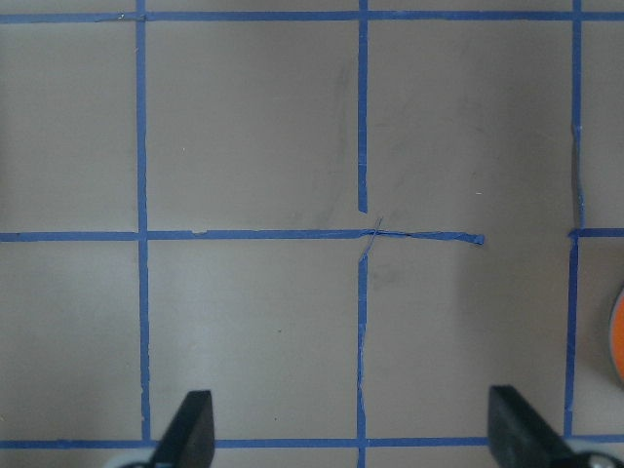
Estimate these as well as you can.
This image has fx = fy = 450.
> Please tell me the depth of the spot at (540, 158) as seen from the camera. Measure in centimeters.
It's 49.9 cm away.
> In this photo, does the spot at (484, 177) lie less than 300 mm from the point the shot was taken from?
no
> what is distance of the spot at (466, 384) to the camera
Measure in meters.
Roughly 0.511 m.
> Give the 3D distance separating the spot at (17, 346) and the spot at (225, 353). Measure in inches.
Somewhere around 9.2 in.
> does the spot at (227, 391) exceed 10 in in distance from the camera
yes
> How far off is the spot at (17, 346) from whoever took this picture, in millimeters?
Depth: 506 mm.
